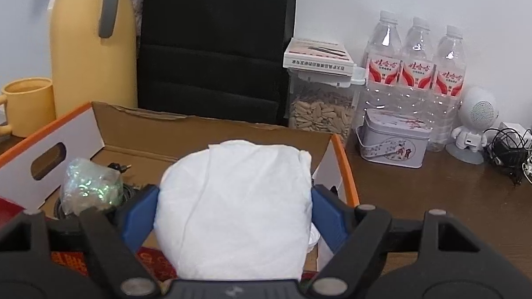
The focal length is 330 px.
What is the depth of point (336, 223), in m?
0.10
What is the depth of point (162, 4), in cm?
52.8
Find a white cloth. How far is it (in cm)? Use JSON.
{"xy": [235, 210], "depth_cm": 12.2}
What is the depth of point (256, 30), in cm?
48.8
